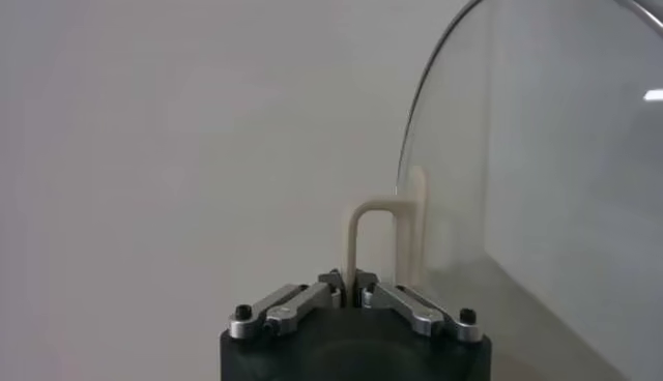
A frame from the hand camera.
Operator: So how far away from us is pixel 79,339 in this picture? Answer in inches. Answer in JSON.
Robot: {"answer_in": 22}
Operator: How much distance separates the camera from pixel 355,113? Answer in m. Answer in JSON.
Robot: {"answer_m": 0.49}
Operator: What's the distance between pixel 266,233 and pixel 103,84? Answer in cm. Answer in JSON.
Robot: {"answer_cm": 34}
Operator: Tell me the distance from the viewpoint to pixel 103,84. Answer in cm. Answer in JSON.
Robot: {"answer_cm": 51}
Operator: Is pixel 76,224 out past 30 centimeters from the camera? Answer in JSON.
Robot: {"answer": true}
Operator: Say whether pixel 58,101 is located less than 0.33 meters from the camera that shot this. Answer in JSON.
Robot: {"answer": false}
